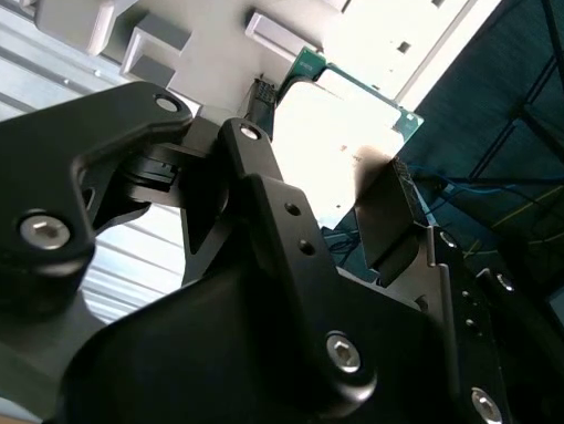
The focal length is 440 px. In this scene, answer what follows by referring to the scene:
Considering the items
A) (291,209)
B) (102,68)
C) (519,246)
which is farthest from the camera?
(519,246)

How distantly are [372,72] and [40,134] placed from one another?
313 mm

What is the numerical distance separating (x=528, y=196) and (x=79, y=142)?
1555 millimetres

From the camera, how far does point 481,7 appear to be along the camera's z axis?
321 mm

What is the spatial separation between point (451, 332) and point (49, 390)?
71 mm

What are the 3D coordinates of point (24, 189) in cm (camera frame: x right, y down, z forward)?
(-4.0, -0.3, 6.9)

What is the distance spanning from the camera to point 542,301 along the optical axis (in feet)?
4.15

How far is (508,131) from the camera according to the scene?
1.28m

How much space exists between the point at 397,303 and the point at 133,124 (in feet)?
0.23

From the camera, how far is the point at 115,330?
0.06 m

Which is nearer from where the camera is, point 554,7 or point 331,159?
point 331,159

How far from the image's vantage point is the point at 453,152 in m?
1.33

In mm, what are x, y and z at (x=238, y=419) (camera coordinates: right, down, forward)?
(-6, 29, 60)

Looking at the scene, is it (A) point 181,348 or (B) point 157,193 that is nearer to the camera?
(A) point 181,348

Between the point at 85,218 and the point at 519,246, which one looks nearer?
the point at 85,218

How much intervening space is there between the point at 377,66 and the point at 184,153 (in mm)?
281

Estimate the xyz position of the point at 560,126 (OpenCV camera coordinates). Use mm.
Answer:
(823, -253, 1274)

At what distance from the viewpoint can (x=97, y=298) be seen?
520mm

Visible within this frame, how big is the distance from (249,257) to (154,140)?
1.51 inches

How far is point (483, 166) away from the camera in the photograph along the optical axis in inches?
53.26

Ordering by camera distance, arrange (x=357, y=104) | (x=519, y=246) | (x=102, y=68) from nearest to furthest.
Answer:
(x=357, y=104)
(x=102, y=68)
(x=519, y=246)

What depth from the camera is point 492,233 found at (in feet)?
4.89

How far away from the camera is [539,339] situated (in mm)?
106
